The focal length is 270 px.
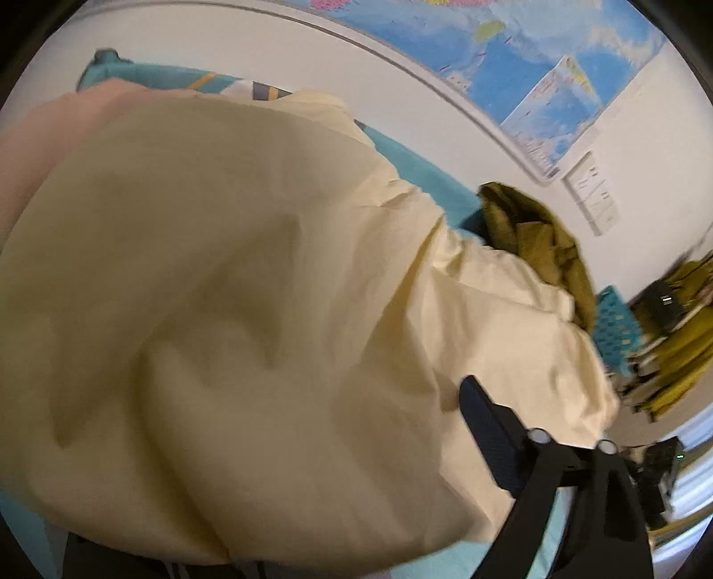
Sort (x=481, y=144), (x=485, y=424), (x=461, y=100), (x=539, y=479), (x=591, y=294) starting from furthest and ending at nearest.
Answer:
(x=591, y=294), (x=481, y=144), (x=461, y=100), (x=485, y=424), (x=539, y=479)

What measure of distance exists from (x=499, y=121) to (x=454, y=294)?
11.79 inches

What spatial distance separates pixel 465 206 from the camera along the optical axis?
36.4 centimetres

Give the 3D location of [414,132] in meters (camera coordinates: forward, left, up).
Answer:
(0.292, -0.071, 0.213)

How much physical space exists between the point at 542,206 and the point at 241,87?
1.355ft

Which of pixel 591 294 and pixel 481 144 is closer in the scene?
pixel 481 144

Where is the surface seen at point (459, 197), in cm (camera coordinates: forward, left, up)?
(35.4, -14.6, 15.0)

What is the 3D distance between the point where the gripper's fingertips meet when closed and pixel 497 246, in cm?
30.2

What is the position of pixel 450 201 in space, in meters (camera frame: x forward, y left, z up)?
(0.355, -0.131, 0.143)

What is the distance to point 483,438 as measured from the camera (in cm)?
8.4

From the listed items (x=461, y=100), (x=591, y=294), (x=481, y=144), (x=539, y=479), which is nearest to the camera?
(x=539, y=479)

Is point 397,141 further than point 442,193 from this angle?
No

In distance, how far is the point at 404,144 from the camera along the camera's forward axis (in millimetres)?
304

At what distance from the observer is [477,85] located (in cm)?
23.4

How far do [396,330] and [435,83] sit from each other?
0.306 meters

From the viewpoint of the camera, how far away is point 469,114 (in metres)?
0.268

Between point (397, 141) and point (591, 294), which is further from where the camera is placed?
point (591, 294)

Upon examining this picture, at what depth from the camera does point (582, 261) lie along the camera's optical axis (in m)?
0.337

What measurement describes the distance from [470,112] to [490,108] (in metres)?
0.032

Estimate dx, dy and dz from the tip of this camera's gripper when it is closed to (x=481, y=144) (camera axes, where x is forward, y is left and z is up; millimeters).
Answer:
(172, -170, 252)

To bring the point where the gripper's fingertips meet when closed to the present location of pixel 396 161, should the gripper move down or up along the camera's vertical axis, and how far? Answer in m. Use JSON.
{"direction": "up", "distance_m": 0.210}

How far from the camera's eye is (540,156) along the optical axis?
0.308m

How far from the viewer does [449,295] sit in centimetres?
15.0

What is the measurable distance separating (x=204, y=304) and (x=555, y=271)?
1.376 feet

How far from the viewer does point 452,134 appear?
0.294 metres

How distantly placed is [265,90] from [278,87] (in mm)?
17

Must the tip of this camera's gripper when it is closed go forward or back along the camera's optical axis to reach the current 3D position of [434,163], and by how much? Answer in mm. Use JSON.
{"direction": "forward", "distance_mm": 196}
